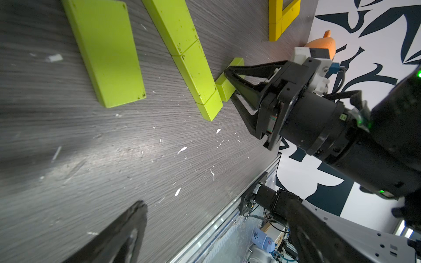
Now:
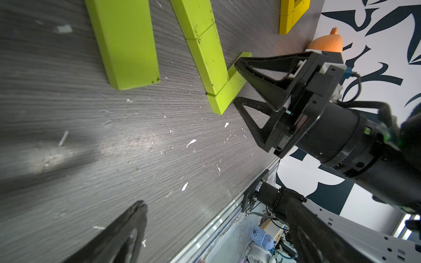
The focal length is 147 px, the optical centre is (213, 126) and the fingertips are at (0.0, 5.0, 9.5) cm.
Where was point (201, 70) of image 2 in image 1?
[188, 82]
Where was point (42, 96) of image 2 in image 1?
[36, 117]
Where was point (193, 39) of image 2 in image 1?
[177, 55]
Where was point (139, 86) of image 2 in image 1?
[125, 103]
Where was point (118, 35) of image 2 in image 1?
[103, 60]
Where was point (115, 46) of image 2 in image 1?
[100, 68]
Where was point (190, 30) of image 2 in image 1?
[174, 48]
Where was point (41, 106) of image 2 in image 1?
[36, 126]
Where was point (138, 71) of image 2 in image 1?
[124, 89]
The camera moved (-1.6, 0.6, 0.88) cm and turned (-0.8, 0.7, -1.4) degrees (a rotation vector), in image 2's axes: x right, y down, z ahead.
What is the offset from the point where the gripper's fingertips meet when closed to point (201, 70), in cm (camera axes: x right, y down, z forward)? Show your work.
Match in image 1: (188, 82)
Lens distortion: small
Corrected for the turn = (188, 82) rotated by (0.8, -0.7, 1.4) degrees = (187, 79)
Disparity in x = 187 - 201 = -14 px
Pixels from centre = 187 - 213 = -26 px
Depth = (focal length * move right - pixels from centre * move ahead) / disparity = (147 * (-1.6) - (-26) * 0.88) / (-14) = (-235.2 - (-22.88)) / (-14) = -212.32 / (-14) = 15.2 cm
Right of the camera: about -1.2 cm
Down from the camera: about -5.4 cm
Offset = (right, down, depth) - fingertips = (-1.2, -5.4, 15.2) - (0.0, 5.0, 9.5) = (-1.2, -10.4, 5.7) cm
Between the fingers? no
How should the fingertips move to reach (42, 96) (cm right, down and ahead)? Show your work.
Match in image 1: (36, 117)
Lens distortion: small
Corrected for the turn = (36, 117) rotated by (0.8, -0.7, 1.4) degrees = (32, 110)
Disparity in y = 110 - 96 = 14 px
Pixels from centre = 110 - 126 = -16 px
Depth = (focal length * move down - pixels from centre * move ahead) / disparity = (147 * 0.6 - (-16) * 0.88) / 14 = (88.2 - (-14.08)) / 14 = 102.28 / 14 = 7.3 cm
Right of the camera = (x - centre x) * depth / focal length = (42 - 213) * 7.3 / 147 = -8.5 cm
Down from the camera = (y - centre y) * depth / focal length = (96 - 126) * 7.3 / 147 = -1.5 cm
Offset = (right, down, depth) - fingertips = (-8.5, -1.5, 7.3) - (0.0, 5.0, 9.5) = (-8.5, -6.5, -2.2) cm
Between the fingers? no
